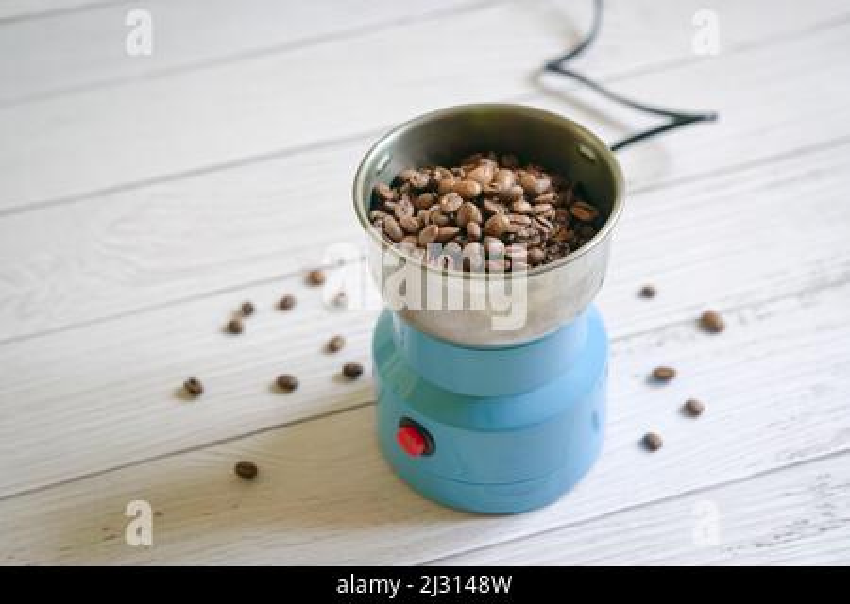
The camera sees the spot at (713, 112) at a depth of 884 millimeters.
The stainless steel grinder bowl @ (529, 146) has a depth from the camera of 684 millimeters.
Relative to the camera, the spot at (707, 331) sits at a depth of 771 millimeters.
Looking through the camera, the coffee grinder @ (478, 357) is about 653 millimeters away.
